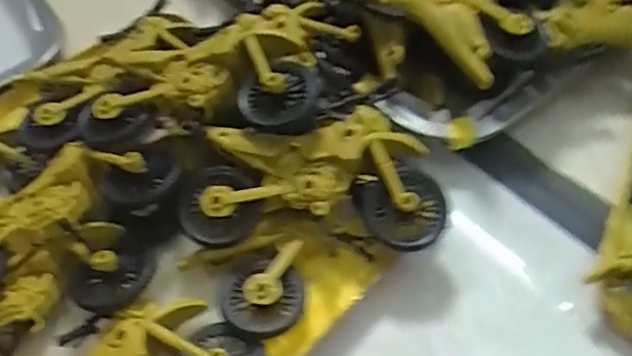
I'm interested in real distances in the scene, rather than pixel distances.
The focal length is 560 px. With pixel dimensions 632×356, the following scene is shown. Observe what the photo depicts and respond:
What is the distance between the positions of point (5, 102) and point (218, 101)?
143mm

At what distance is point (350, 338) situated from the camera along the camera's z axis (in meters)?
0.245

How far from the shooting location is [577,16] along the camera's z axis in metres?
0.303

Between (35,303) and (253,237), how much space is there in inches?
3.78

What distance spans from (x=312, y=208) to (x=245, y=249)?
36 mm

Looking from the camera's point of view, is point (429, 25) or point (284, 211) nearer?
point (284, 211)

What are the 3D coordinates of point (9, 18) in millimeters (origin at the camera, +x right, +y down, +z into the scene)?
(-205, -106, 374)

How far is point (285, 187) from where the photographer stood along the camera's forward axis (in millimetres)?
252

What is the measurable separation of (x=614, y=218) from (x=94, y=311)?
0.241 m

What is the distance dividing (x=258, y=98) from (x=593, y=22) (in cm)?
19.2

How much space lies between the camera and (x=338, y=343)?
243mm

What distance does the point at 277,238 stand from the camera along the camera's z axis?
25.7 centimetres

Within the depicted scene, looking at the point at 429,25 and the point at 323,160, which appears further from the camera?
the point at 429,25

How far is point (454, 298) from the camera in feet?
0.848

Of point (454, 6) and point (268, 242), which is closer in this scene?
point (268, 242)

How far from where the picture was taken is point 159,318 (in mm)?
233

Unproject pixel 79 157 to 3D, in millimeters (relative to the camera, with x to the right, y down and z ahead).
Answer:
(-111, -9, 261)

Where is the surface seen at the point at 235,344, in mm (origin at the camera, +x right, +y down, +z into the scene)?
(-34, 71, 238)

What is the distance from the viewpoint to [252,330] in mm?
236

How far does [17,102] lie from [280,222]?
7.02 inches

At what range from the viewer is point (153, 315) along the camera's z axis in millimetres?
235
